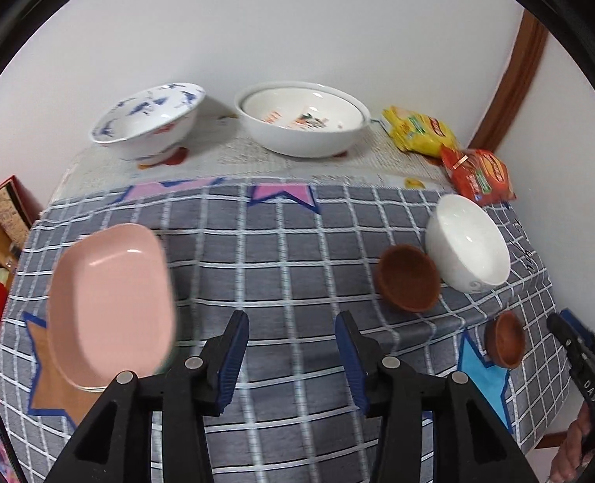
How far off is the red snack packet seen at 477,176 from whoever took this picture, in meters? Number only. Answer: 0.300
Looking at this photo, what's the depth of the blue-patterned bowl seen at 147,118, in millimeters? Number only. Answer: 315
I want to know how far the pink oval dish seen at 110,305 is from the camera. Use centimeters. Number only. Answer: 16.7
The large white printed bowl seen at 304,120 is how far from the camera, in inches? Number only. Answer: 14.7
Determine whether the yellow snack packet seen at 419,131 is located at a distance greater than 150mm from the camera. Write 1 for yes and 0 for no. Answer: 1
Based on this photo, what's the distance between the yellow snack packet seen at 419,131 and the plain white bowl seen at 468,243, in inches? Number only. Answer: 8.5
